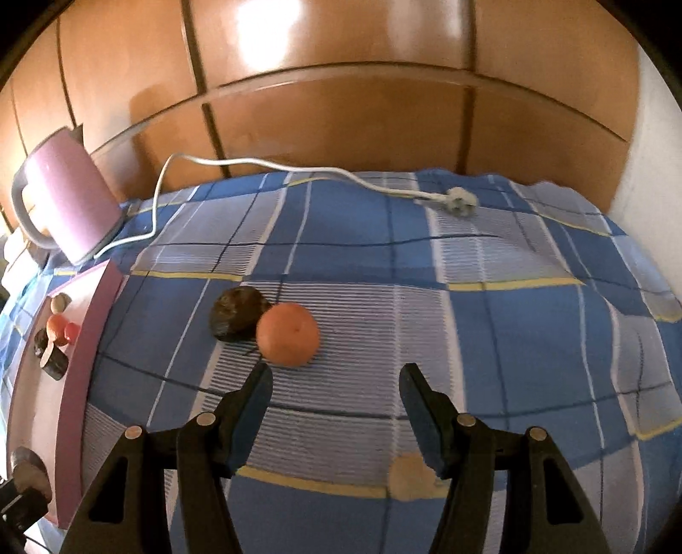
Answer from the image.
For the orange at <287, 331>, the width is 0.04 metres.
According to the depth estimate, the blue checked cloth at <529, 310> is 0.17 metres from the camera.
